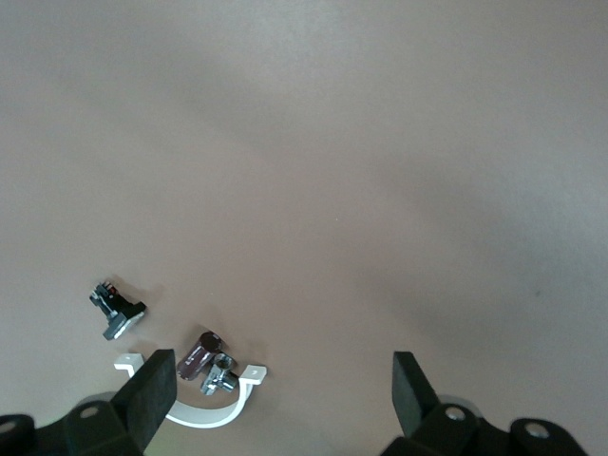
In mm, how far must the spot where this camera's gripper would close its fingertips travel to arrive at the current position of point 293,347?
273

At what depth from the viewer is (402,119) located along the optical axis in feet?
1.05

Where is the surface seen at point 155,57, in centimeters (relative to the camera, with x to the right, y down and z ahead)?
(-14.4, -16.6, 34.7)

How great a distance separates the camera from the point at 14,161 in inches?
16.47

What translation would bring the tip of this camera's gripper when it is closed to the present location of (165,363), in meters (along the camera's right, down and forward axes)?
(-0.044, -0.012, -0.024)

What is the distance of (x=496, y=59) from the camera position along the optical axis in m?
0.29

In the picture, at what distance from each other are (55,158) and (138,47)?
162mm

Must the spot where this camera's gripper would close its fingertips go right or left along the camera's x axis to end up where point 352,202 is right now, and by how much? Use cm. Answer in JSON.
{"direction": "right", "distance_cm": 5.5}

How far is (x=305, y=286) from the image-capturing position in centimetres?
39.8

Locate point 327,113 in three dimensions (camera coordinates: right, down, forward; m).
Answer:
(0.018, -0.107, 0.333)

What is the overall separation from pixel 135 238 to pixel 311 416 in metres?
0.30

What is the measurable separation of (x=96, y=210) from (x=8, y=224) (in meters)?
0.13

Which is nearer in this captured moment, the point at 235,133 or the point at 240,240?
the point at 235,133

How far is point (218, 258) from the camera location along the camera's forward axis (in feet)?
1.34

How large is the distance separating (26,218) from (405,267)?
448 mm

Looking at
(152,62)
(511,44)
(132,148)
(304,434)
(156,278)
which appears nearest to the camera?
(511,44)

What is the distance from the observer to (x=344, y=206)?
0.36m

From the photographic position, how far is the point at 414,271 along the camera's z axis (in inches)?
14.44

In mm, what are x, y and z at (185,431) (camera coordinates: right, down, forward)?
(-171, 281, 514)

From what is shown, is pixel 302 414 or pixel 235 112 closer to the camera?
pixel 235 112

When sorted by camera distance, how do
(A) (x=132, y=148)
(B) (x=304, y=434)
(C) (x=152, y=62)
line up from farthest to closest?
(B) (x=304, y=434), (A) (x=132, y=148), (C) (x=152, y=62)

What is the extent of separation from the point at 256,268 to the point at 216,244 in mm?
52

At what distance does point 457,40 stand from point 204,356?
405 mm

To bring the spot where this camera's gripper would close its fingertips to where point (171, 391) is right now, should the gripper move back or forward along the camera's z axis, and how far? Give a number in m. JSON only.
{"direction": "back", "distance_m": 0.018}

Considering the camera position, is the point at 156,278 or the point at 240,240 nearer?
the point at 240,240

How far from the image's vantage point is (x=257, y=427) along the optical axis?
0.48 m

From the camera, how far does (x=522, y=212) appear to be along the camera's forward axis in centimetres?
32.7
